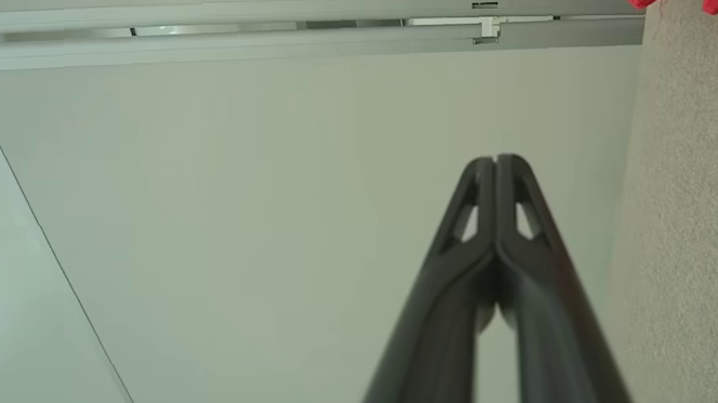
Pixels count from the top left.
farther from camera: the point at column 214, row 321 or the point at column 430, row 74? The point at column 214, row 321.
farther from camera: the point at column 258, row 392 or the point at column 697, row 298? The point at column 258, row 392.
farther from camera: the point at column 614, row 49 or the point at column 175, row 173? The point at column 175, row 173.
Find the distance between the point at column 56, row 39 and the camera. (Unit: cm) 76.8cm.
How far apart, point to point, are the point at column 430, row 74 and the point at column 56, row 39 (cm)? 49.4cm.
